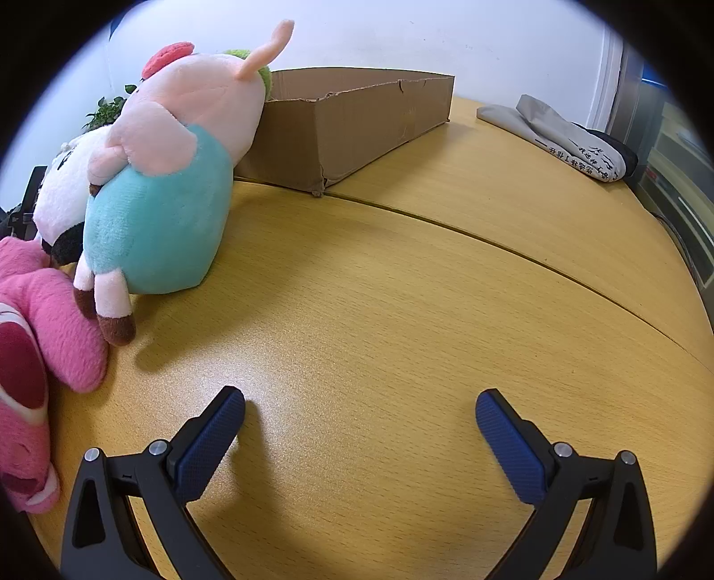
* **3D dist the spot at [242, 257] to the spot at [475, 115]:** 57.7 centimetres
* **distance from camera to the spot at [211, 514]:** 7.8 centimetres
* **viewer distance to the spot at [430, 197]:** 20.6 centimetres
